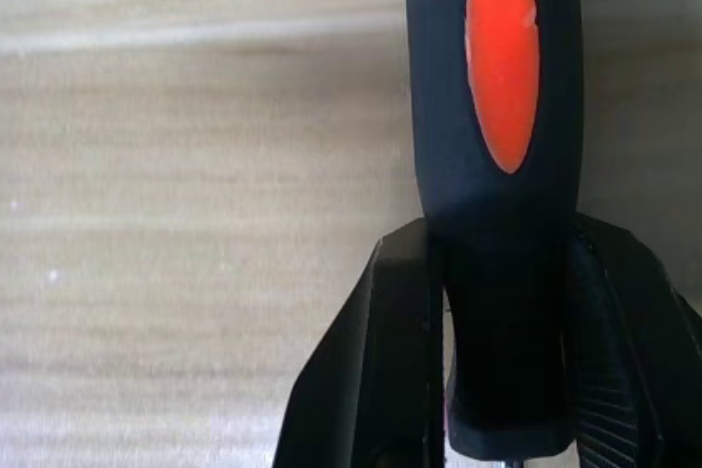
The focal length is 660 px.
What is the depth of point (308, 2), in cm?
11.5
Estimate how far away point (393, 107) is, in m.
0.114
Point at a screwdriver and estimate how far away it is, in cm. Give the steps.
Position in the image: (492, 92)
Edges: (421, 201), (575, 193)
Size in the image = √((575 - 421)² + (201 - 193)²) = 154 px
Physical size ≈ 2.1 cm
Distance = focal length × physical size / size in the image = 660 × 2.1 / 154 = 9.0 cm
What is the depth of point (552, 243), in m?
0.088
